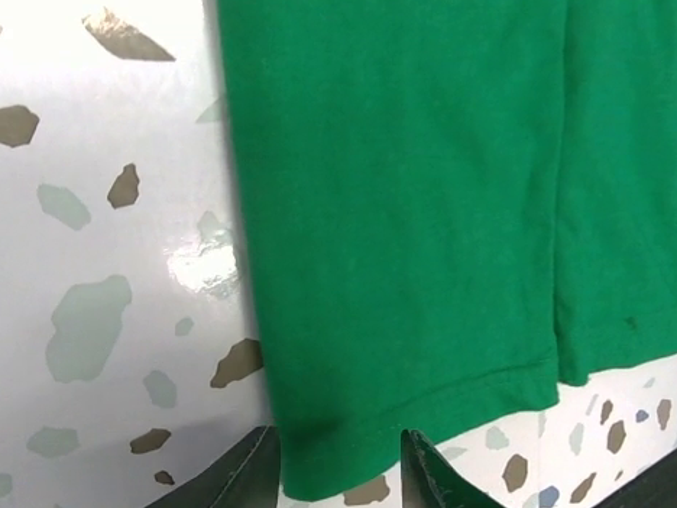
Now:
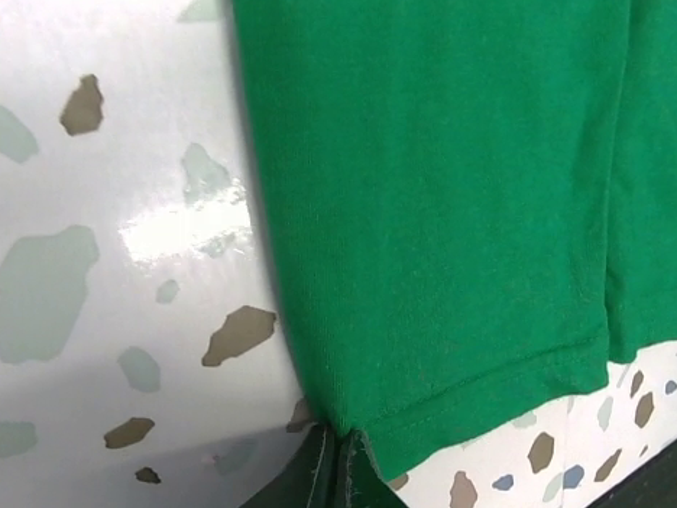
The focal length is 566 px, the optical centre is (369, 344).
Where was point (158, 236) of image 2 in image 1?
[178, 283]
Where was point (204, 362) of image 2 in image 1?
[212, 384]
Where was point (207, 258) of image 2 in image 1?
[216, 300]
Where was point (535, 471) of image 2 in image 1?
[511, 489]
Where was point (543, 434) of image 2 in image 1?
[516, 456]
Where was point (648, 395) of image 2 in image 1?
[619, 423]
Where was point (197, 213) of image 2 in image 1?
[209, 264]
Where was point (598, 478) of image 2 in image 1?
[573, 499]
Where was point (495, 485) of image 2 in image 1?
hidden
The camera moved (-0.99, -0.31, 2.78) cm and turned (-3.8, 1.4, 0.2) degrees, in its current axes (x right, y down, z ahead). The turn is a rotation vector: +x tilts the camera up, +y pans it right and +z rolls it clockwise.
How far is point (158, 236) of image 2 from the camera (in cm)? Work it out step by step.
In image 1: (178, 283)
Lens distortion: small
With the camera's turn undone = (178, 283) rotated by (3.8, -1.4, -0.2) degrees = (160, 245)
Disparity in y = 245 - 236 = 9 px, too small to triangulate
Depth: about 11.0 cm
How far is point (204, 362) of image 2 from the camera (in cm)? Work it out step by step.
In image 1: (212, 384)
Lens distortion: small
With the camera's turn undone = (212, 384) rotated by (3.8, -1.4, -0.2) degrees = (197, 347)
Disparity in y = 347 - 362 = -15 px
Pixels from centre = 347 - 344 = 3 px
Depth = (focal length * move down - pixels from centre * move ahead) / disparity = (566 * (-0.31) - 3 * 2.78) / (-15) = (-175.46 - 8.34) / (-15) = -183.8 / (-15) = 12.3 cm
